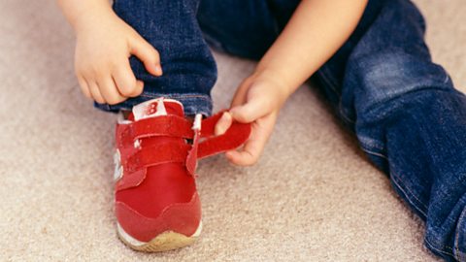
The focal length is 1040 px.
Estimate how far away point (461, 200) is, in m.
0.846
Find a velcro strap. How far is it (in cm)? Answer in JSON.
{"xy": [157, 128], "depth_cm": 87.0}
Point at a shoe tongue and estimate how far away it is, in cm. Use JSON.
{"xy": [157, 109], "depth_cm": 88.1}
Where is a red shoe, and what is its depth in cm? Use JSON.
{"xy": [163, 174], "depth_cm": 85.6}
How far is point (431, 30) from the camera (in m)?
1.160
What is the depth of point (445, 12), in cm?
119.7
